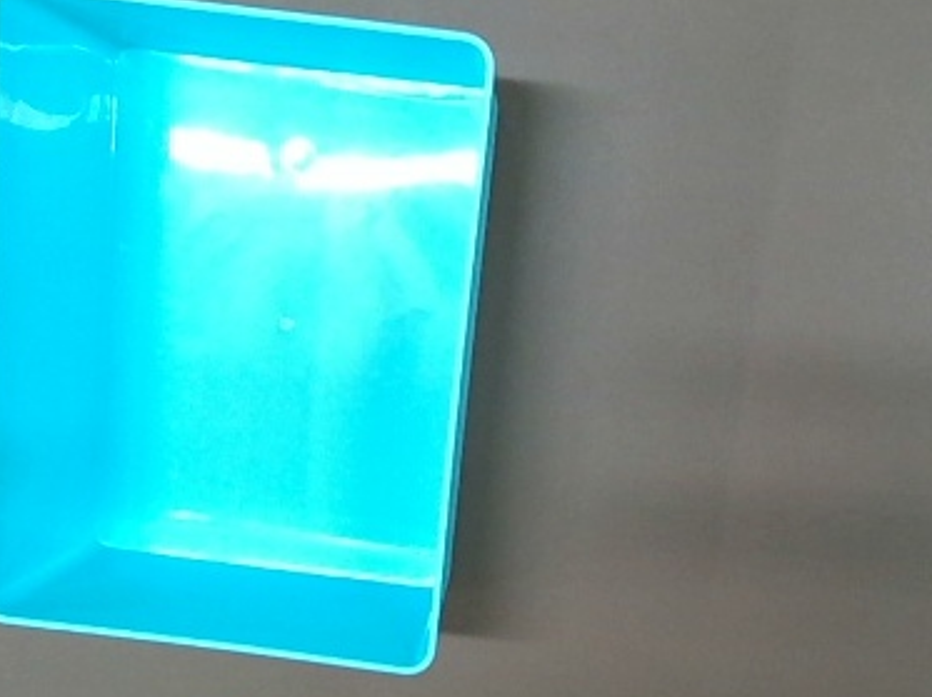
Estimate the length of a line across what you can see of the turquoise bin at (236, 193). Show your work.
Physical size: about 32.2 cm
Opposite edges: (182, 642), (247, 8)
Apparent size = sqrt((247 - 182)^2 + (642 - 8)^2) = 637 px
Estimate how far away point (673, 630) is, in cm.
60.4
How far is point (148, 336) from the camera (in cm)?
57.6
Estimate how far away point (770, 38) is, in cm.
54.4
